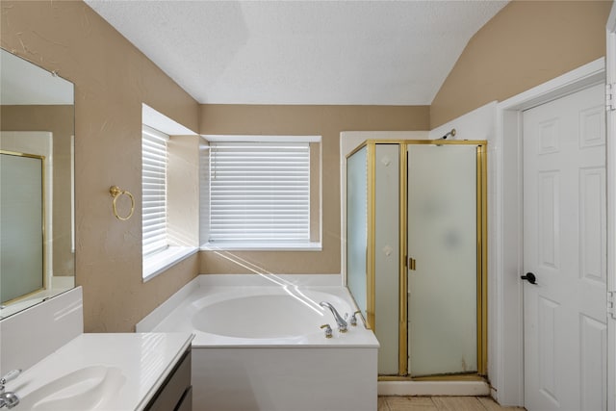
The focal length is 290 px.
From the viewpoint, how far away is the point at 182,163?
8.84 feet

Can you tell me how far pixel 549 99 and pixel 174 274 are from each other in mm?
2749

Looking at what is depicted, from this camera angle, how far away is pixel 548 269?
1638 millimetres

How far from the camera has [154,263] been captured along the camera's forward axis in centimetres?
222

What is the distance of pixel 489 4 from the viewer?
178 centimetres

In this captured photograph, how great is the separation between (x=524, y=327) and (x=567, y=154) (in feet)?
3.54

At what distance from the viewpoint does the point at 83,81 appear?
1326 millimetres

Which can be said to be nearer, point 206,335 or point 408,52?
point 206,335

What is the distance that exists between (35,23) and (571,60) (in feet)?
7.70

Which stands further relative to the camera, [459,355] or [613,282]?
[459,355]

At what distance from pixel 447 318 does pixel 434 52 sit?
1.95 m

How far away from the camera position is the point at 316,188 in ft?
9.84

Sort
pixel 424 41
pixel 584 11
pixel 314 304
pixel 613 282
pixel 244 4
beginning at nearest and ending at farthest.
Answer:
pixel 613 282 < pixel 584 11 < pixel 244 4 < pixel 424 41 < pixel 314 304

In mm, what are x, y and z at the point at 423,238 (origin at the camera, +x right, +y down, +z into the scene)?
(783, 223, 1942)

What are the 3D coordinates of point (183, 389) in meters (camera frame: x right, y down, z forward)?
(-0.49, 0.72, 1.12)

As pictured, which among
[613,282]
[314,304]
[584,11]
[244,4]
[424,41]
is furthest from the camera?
[314,304]

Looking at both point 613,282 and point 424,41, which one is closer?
point 613,282

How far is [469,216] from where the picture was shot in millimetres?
1964

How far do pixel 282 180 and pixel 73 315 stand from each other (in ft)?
6.75

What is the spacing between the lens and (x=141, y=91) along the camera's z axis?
1.78 metres

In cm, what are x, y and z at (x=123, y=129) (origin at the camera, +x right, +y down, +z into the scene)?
(-104, -43, 161)

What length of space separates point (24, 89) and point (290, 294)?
7.30 ft

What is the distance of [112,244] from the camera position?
59.9 inches
